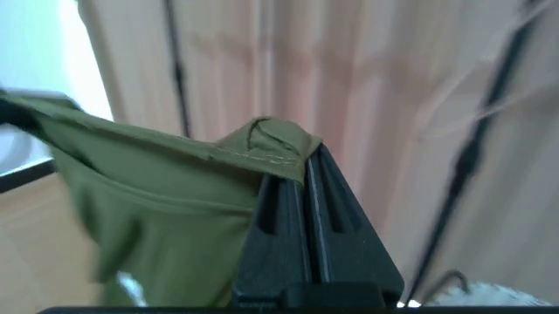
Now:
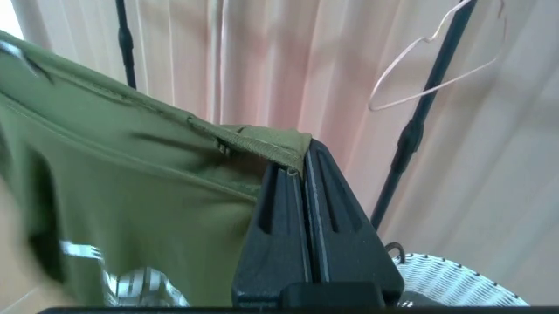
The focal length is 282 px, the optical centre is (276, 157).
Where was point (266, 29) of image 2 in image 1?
[308, 50]
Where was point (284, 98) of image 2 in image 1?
[327, 118]
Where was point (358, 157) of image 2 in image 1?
[408, 176]
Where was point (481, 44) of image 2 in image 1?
[552, 50]
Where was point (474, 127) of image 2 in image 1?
[547, 144]
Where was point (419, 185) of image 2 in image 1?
[480, 207]
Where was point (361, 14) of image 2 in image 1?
[406, 29]
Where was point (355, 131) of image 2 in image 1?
[405, 149]
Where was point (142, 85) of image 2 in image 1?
[193, 108]
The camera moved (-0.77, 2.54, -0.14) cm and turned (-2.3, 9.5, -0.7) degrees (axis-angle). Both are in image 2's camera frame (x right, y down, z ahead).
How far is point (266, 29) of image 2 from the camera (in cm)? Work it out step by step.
In image 1: (308, 50)
Lens distortion: small
With the camera's turn undone = (308, 50) rotated by (2.3, -9.5, 0.7) degrees = (263, 38)
Parallax in y = 38 - 29 = 9 px, too small to triangulate
Estimated depth: about 73.3 cm
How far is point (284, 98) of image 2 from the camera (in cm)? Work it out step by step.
In image 1: (327, 118)
Lens distortion: small
With the camera's turn undone = (327, 118) rotated by (2.3, -9.5, 0.7) degrees = (280, 107)
Parallax in y = 107 - 98 = 9 px, too small to triangulate
Estimated depth: about 81.3 cm
